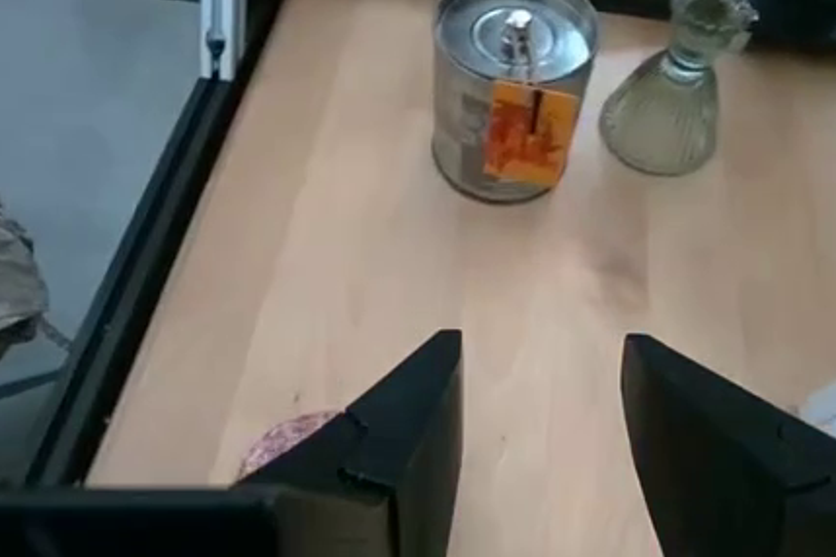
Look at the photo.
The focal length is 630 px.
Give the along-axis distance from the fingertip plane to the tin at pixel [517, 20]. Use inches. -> 8.1 in
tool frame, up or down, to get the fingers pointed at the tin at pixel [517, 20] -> up
